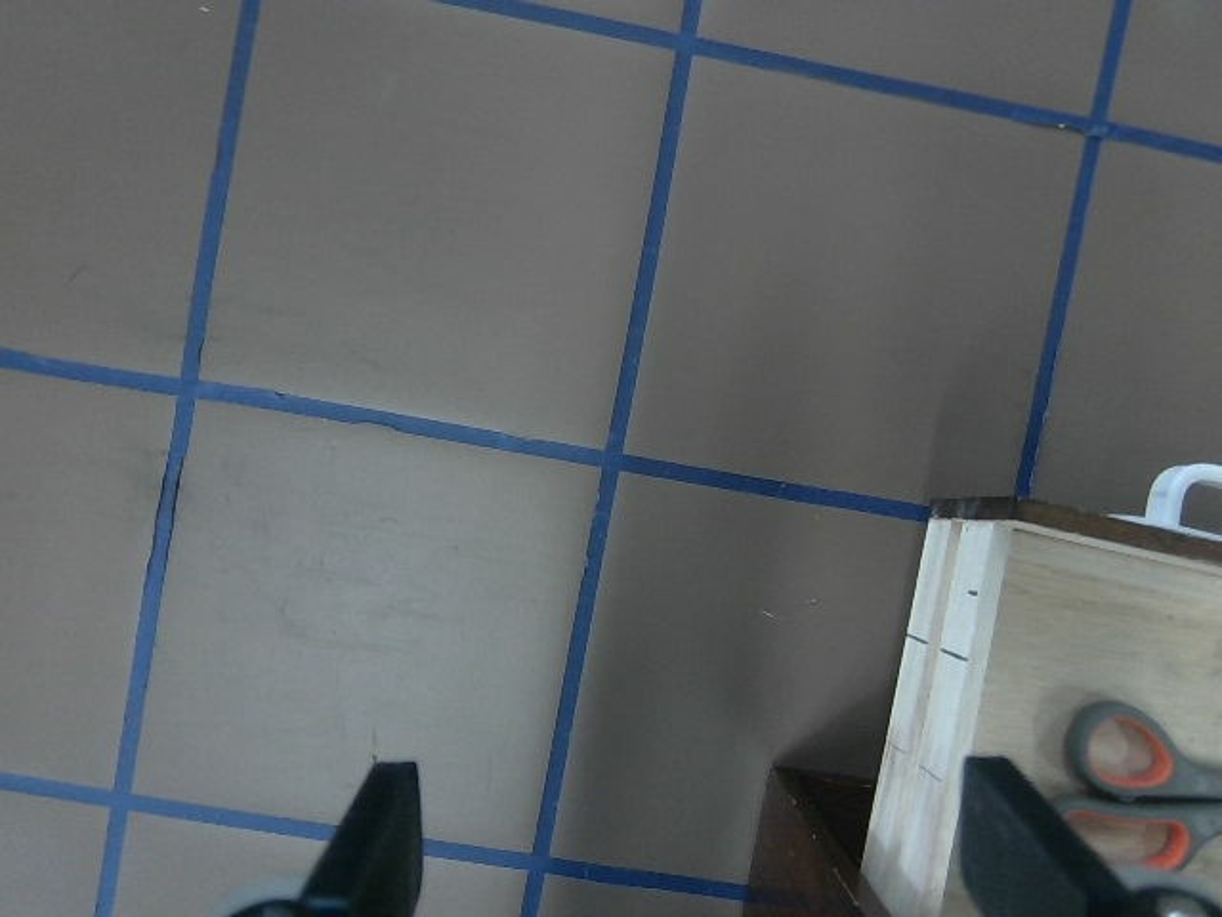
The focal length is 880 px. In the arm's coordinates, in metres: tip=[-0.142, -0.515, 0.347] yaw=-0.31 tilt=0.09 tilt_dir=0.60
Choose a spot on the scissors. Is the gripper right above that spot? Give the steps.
Scissors: at (1159, 812)
Spot straight below the gripper: (606, 538)
Gap right in the image: about 0.240 m
Gap up in the image: about -0.111 m
Image right, in the arm's axes = (cos(yaw), sin(yaw)) = (cos(-0.31), sin(-0.31)) = (0.952, -0.305)
Image up, in the arm's axes = (-sin(yaw), cos(yaw)) = (0.305, 0.952)
Move = gap right * image right + gap up * image up = 0.240 * (0.952, -0.305) + (-0.111) * (0.305, 0.952) = (0.195, -0.179) m
Target = tip + move = (-0.142, -0.515) + (0.195, -0.179) = (0.053, -0.694) m
Length of the move = sqrt(0.195^2 + (-0.179)^2) = 0.265 m
Lined up (within 0.02 m)? 0.265 >= 0.02, so no
